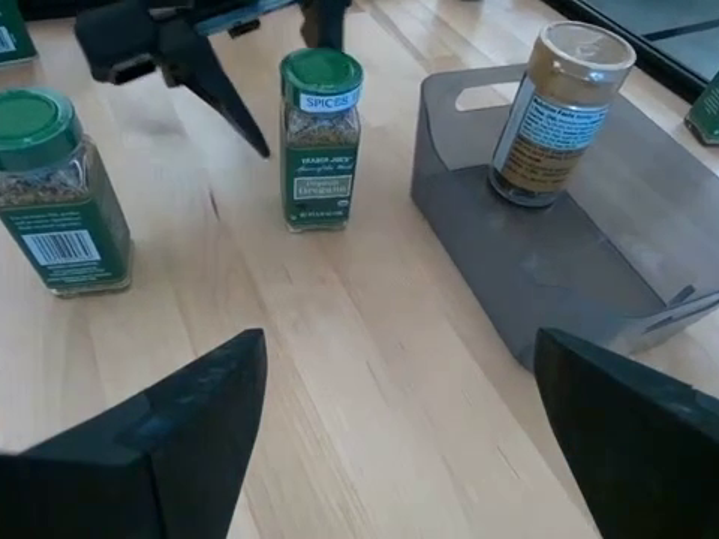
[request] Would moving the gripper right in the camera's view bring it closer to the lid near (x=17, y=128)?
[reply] no
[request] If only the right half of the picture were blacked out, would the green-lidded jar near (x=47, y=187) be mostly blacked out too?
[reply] no
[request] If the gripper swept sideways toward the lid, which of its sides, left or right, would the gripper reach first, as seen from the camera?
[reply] right
